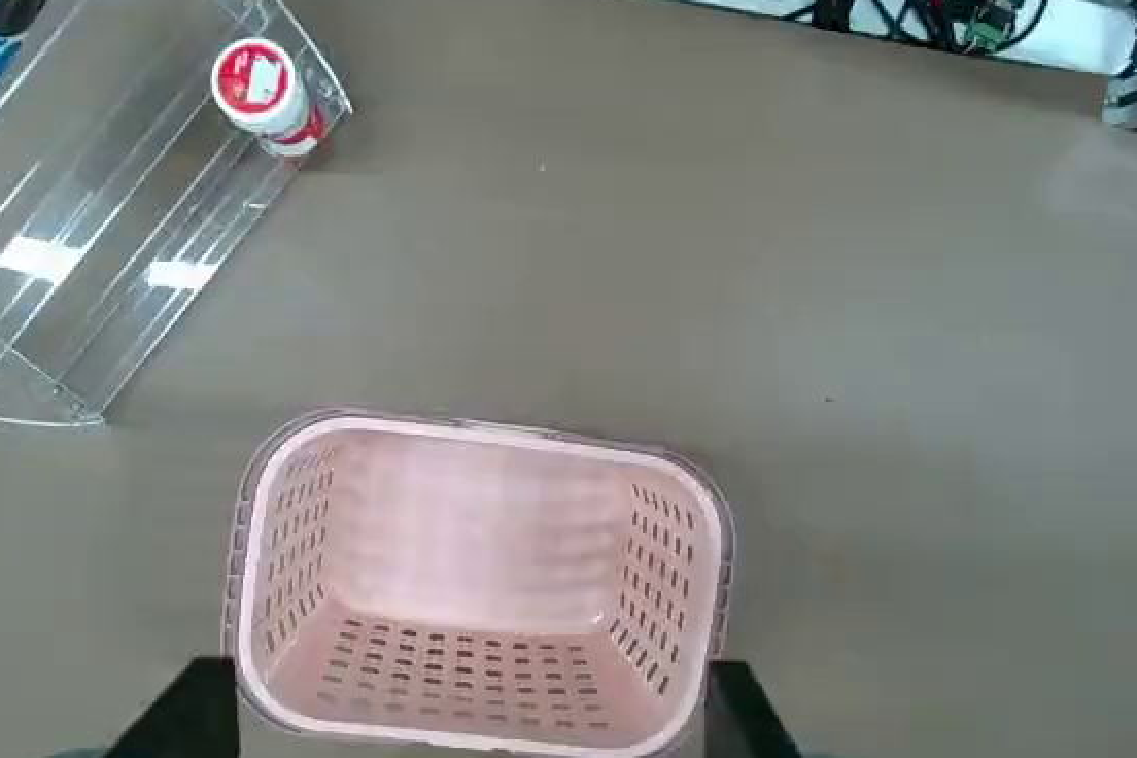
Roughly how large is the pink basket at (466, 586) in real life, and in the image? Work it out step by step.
Real size ≈ 29.5 cm
Edge pixels: (232, 561), (723, 612)
Size in the image = sqrt((723 - 232)^2 + (612 - 561)^2) = 494 px
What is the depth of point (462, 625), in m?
0.650
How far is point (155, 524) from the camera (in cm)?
63.7
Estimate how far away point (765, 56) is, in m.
0.646
